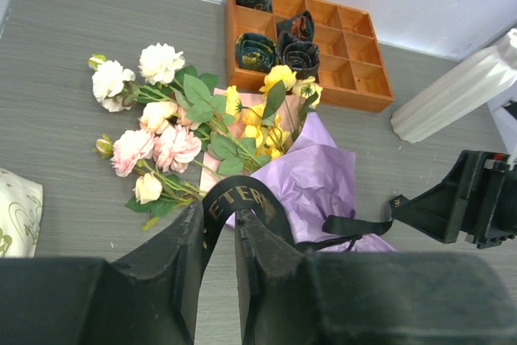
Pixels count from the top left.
<question>In a horizontally flipped, selfie-style version of this photo, is the white vase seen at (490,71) on the left or right?
A) right
B) left</question>
<answer>B</answer>
<question>If a hook dragged the white vase horizontally until it lined up with the picture's centre, would it move left or right?
A) right
B) left</question>
<answer>B</answer>
